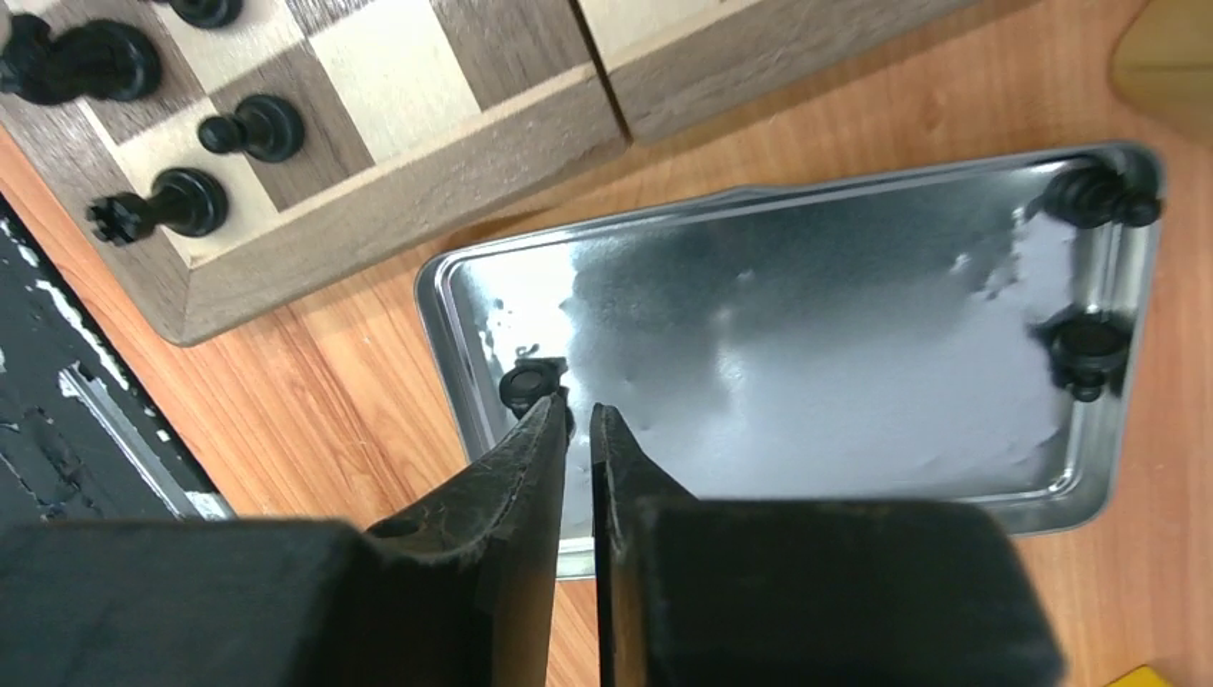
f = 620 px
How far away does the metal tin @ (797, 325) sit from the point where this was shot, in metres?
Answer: Approx. 0.181 metres
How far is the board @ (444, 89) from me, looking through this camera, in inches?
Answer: Approx. 5.5 inches
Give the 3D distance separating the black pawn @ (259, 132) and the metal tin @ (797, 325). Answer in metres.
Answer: Approx. 0.148 metres
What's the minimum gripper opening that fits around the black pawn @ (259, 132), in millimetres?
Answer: Approx. 14 millimetres
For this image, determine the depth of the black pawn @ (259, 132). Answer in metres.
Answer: Approx. 0.139 metres
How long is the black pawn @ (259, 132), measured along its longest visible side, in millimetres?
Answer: Approx. 21 millimetres
